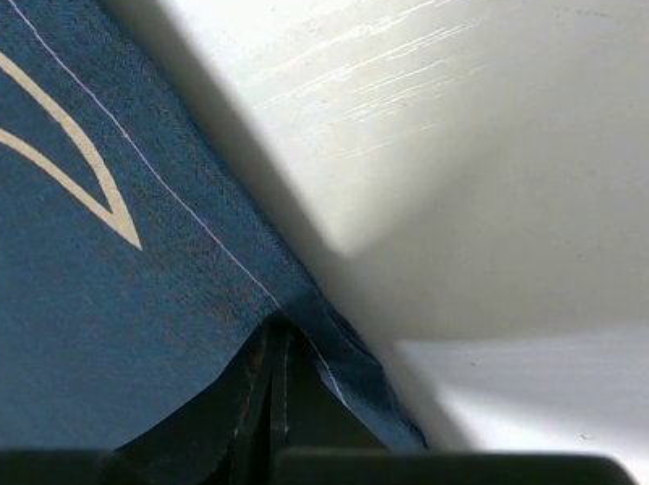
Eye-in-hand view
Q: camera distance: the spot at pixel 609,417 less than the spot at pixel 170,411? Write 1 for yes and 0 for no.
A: 1
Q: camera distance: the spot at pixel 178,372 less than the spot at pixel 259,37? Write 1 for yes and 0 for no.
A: 0
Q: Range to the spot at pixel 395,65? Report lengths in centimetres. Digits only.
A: 8.7
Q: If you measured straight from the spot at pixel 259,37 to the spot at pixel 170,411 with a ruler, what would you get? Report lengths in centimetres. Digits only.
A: 13.3
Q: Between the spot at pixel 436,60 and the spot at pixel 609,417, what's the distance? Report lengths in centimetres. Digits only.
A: 7.9
